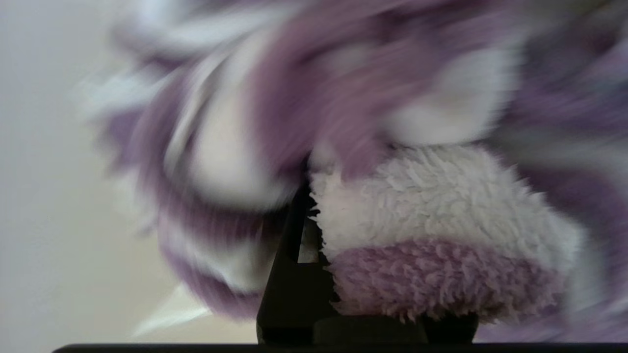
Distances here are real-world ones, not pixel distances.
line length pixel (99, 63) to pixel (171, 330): 15 centimetres.
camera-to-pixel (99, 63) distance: 16 centimetres.
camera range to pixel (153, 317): 19 centimetres.
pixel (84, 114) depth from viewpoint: 17 centimetres.
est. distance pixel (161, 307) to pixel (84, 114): 12 centimetres.
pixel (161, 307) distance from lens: 19 centimetres.
